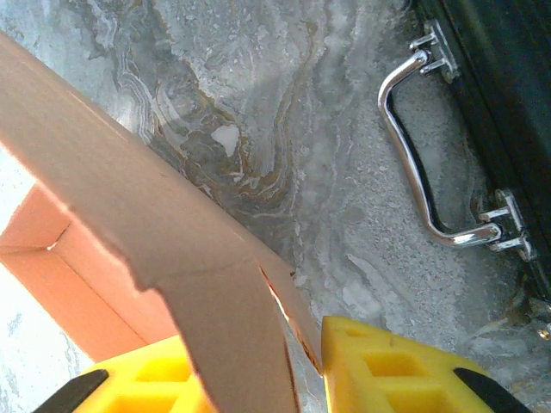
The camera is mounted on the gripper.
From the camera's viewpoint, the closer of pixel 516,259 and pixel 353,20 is pixel 516,259.
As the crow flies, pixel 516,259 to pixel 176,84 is 0.240 meters.
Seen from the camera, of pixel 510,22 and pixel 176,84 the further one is pixel 176,84.
